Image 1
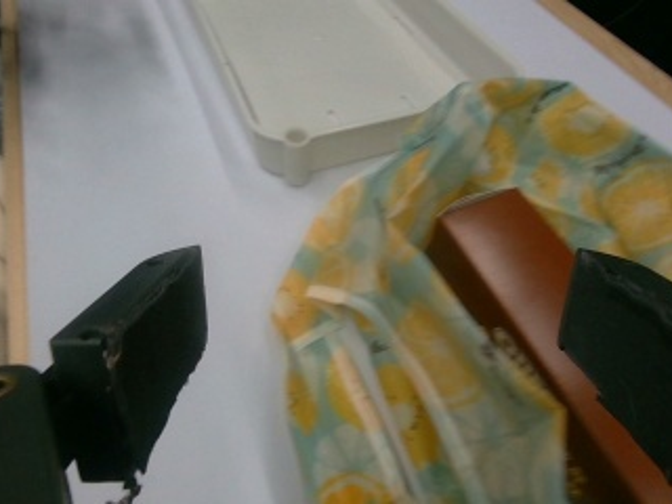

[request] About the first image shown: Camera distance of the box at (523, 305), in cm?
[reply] 20 centimetres
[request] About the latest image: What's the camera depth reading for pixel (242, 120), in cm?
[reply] 33 centimetres
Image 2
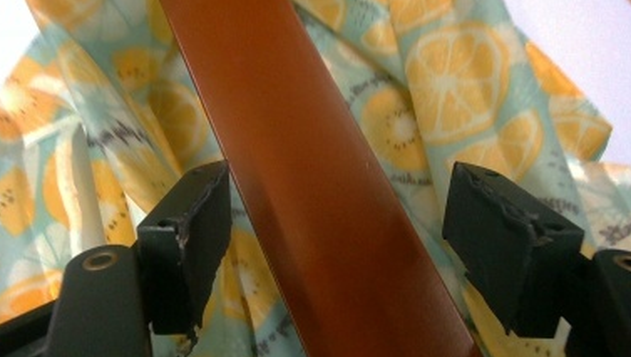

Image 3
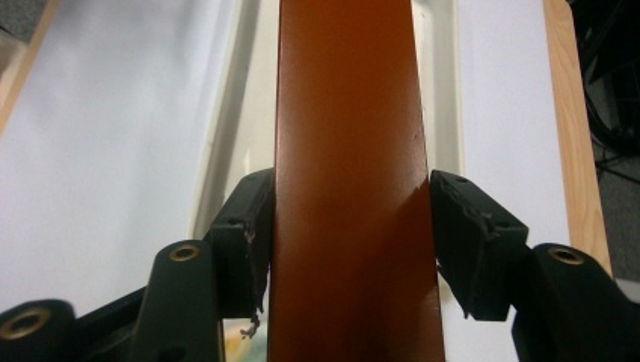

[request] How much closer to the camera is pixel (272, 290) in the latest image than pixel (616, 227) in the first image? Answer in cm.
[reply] 17 centimetres
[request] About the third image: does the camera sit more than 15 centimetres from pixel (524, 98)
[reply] Yes
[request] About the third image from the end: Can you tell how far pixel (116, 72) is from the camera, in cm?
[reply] 36 centimetres
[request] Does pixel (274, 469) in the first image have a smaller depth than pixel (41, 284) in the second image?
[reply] No
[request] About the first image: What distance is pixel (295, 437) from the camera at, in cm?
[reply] 21 centimetres
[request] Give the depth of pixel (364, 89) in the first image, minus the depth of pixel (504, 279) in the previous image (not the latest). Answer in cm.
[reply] 29 centimetres
